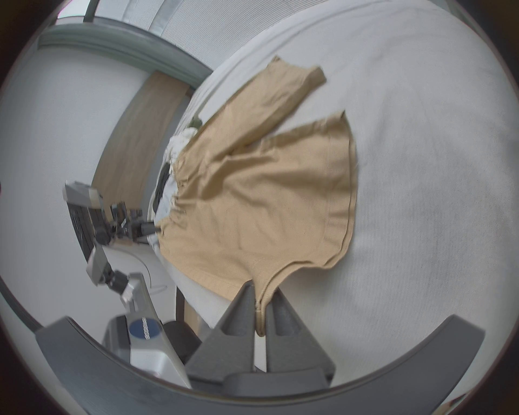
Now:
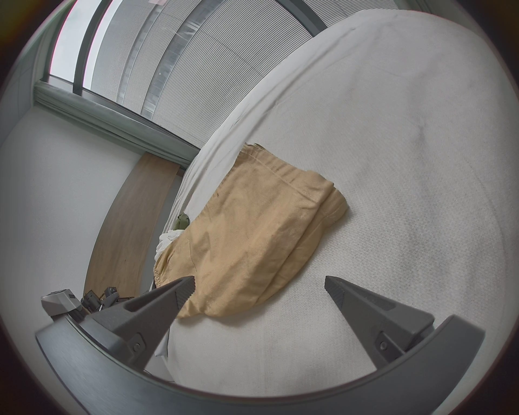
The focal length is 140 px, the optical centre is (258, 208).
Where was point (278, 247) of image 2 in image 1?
[285, 94]
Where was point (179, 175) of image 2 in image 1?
[188, 94]
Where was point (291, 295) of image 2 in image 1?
[288, 121]
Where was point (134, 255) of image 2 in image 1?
[139, 165]
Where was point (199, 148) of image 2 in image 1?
[211, 69]
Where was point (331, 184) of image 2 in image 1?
[319, 66]
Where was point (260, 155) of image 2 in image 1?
[279, 63]
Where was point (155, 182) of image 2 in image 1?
[163, 99]
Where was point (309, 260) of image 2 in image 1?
[301, 103]
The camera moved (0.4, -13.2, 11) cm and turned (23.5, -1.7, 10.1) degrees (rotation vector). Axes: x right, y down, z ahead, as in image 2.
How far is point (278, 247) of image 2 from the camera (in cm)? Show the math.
In image 1: (285, 94)
Lens distortion: too large to triangulate
Depth by eye ≈ 12.6 cm
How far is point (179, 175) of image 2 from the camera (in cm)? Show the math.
In image 1: (188, 94)
Lens distortion: too large to triangulate
Depth by eye ≈ 124.6 cm
